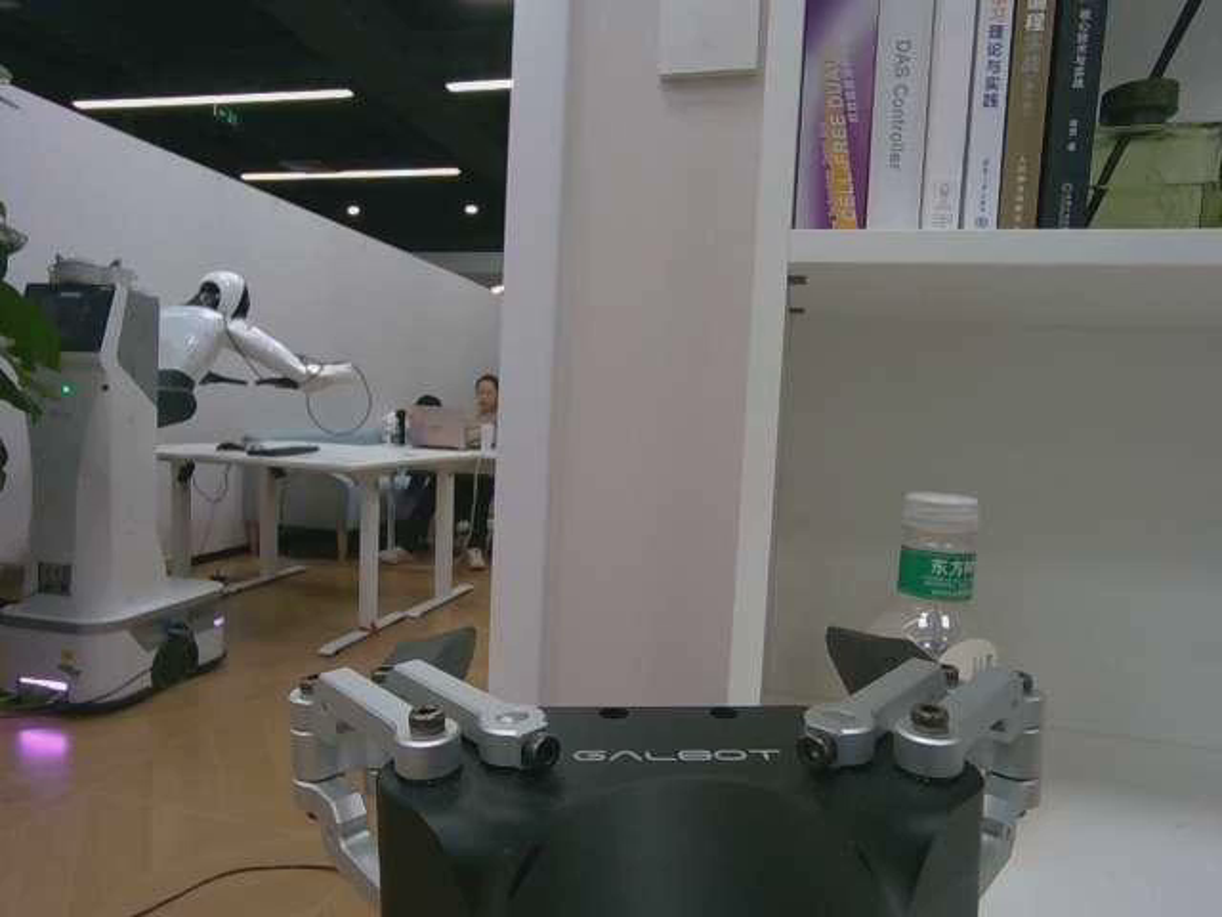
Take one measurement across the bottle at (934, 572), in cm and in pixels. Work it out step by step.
True size ~ 3.9 cm
Endpoints: (900, 563), (972, 582)
Size in the image = sqrt((972 - 900)**2 + (582 - 563)**2) = 74 px
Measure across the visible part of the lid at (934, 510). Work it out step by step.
True size ~ 4.0 cm
Endpoints: (903, 508), (977, 514)
Size in the image = sqrt((977 - 903)**2 + (514 - 508)**2) = 74 px
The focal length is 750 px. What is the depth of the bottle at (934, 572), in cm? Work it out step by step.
Depth = focal length * true size / size in the image = 750 * 3.9 / 74 = 39.5 cm
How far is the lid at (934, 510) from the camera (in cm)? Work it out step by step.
Depth = focal length * true size / size in the image = 750 * 4.0 / 74 = 40.5 cm
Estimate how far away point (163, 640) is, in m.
2.372
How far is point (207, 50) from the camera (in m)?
6.067
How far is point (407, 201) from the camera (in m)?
6.637
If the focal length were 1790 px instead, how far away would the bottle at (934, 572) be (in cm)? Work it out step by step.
Depth = focal length * true size / size in the image = 1790 * 3.9 / 74 = 94.3 cm
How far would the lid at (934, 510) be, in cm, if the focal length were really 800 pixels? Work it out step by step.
Depth = focal length * true size / size in the image = 800 * 4.0 / 74 = 43.2 cm
